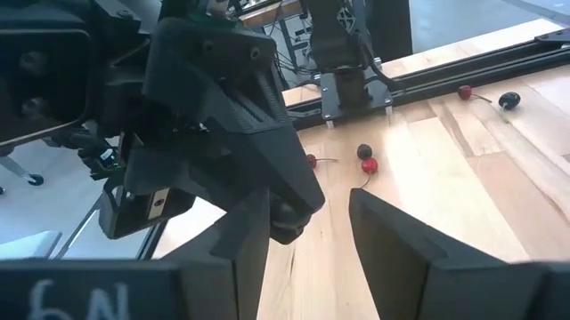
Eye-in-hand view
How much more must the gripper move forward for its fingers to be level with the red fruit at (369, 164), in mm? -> The red fruit at (369, 164): 295 mm.
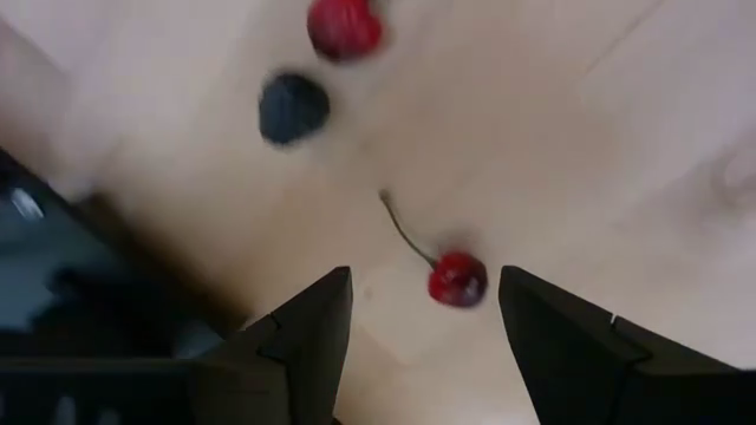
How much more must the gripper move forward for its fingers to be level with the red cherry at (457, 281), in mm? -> The red cherry at (457, 281): 39 mm.
